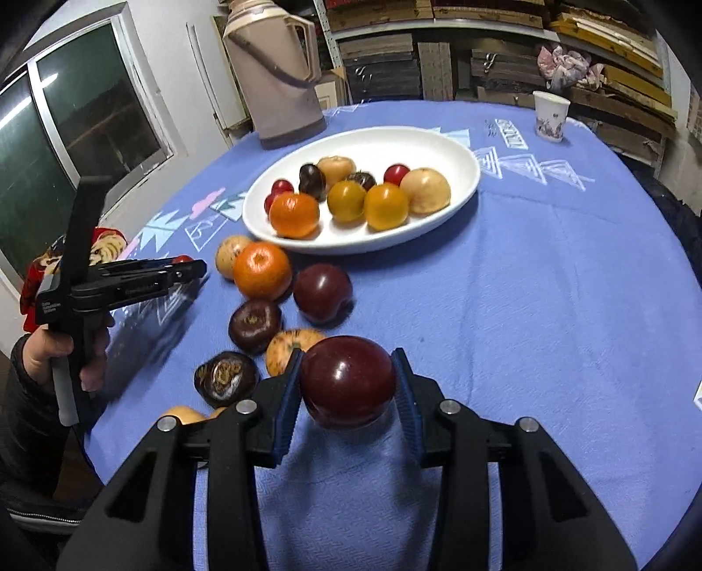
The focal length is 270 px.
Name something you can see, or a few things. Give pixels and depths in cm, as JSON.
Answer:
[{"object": "white plate", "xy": [438, 145], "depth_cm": 28.5}]

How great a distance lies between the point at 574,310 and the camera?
14.3 centimetres

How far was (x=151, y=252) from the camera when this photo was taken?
34.7 cm

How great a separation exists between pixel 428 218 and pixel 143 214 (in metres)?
1.420

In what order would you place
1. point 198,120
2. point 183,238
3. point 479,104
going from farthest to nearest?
point 198,120 > point 479,104 > point 183,238

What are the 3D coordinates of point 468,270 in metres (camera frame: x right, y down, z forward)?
(0.092, -0.014, 0.190)

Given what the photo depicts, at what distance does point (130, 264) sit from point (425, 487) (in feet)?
1.010

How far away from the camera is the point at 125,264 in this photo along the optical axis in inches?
8.03

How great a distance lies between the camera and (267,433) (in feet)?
0.221

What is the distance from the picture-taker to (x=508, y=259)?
187 mm

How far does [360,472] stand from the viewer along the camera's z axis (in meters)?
0.119

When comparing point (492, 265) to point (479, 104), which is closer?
point (492, 265)

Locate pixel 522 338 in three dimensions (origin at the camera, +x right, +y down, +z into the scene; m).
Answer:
(0.113, 0.032, 0.145)

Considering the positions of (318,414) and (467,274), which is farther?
(467,274)

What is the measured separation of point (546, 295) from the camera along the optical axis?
15.8cm

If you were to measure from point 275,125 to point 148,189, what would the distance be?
1.042 m

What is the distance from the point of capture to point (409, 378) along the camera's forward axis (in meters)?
0.092

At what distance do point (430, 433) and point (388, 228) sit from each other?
169 millimetres
